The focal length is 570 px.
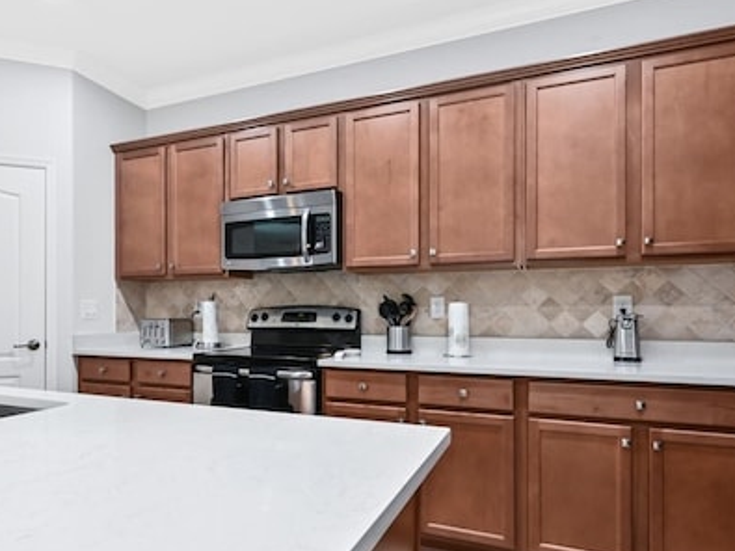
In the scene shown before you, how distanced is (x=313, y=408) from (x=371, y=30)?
2.21m

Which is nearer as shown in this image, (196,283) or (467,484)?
(467,484)

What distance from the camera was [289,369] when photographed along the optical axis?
9.54ft

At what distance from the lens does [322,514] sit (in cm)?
68

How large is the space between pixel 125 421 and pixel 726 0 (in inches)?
124

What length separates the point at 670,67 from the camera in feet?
8.52

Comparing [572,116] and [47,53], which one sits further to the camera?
[47,53]

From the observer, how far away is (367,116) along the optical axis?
3146mm

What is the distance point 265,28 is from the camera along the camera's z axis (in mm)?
3368

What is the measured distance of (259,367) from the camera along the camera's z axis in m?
2.99

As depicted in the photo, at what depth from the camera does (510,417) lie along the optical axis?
2509 mm

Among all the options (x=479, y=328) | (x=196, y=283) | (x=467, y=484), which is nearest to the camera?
(x=467, y=484)

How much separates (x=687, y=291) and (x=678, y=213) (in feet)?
1.49

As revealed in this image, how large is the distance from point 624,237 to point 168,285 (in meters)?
2.96

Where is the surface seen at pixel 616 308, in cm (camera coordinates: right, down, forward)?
(121, 17, 289)

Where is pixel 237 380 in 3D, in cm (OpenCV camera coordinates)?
(-73, 59, 305)

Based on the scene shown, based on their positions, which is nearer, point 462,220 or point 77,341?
point 462,220

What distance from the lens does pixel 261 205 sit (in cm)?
334

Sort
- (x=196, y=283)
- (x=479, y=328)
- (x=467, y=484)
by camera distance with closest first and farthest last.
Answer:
(x=467, y=484), (x=479, y=328), (x=196, y=283)

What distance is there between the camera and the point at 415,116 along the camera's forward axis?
9.95 feet

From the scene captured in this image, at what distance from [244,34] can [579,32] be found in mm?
1852

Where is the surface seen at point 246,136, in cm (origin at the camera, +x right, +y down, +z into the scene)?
(-75, -84, 346)

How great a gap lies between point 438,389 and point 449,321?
49cm
